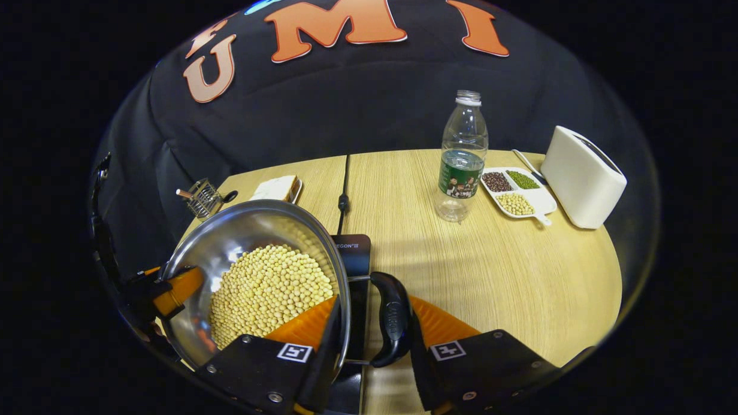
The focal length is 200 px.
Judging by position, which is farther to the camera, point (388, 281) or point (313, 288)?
point (313, 288)

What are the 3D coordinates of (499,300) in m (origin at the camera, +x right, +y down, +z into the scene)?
(0.172, 0.136, 0.182)

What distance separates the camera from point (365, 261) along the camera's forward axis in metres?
0.217

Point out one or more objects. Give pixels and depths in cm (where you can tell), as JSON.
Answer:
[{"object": "white toaster", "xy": [583, 176]}, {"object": "water bottle", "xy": [461, 158]}, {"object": "table", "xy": [493, 281], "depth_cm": 20.5}, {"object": "black induction cooktop", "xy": [356, 257], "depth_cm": 22.4}]

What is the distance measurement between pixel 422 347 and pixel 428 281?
0.182 meters

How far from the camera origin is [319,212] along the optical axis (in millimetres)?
356

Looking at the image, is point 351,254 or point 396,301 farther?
point 351,254

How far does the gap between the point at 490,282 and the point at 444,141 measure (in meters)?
0.224

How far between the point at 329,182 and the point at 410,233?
0.769 feet

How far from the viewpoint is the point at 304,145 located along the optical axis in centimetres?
53.4

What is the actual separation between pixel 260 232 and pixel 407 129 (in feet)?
1.600

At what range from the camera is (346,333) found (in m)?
0.083

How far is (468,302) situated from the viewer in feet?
0.635

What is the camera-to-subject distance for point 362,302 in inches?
6.32

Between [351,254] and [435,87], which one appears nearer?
[351,254]

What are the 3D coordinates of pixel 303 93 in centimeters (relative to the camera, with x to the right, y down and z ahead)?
(-17.4, -34.7, 40.9)

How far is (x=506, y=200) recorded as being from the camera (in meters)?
0.284

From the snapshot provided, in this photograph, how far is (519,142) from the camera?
0.476m
